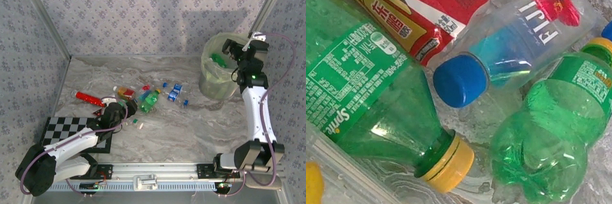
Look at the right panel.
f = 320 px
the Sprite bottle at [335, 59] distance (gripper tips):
8.6 cm.
